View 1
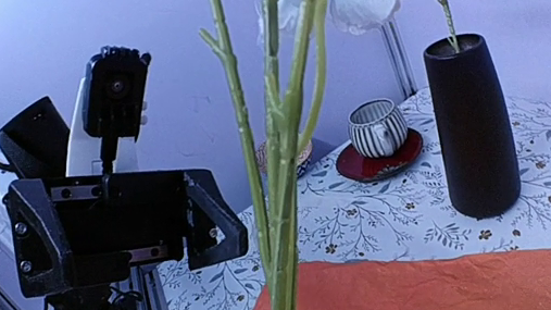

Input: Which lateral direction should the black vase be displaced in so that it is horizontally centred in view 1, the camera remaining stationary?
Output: Left
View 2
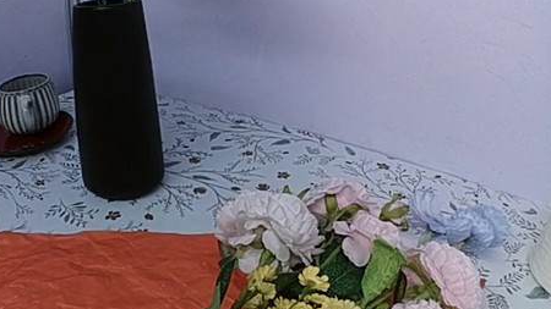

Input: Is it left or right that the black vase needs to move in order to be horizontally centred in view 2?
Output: Right
